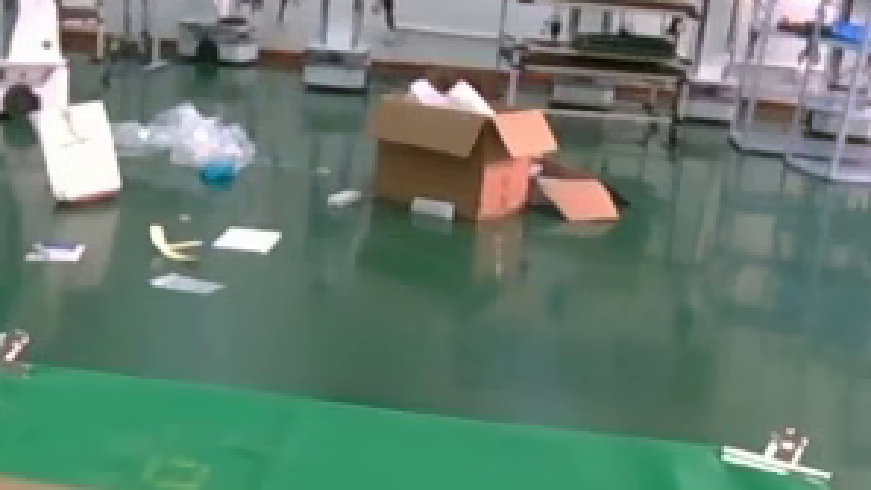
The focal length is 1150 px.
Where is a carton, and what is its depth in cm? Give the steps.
Location: (464, 156)
Endpoints: (379, 150), (528, 169)
Span in pixels = sqrt((528 - 379)^2 + (169 - 150)^2) = 150 px
Physical span ≈ 61.4 cm
Distance from the camera = focal length * physical span / span in pixels = 1150 * 61.4 / 150 = 470.7 cm
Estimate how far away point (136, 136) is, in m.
5.13
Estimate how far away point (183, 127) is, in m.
5.24
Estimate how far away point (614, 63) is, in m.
6.53
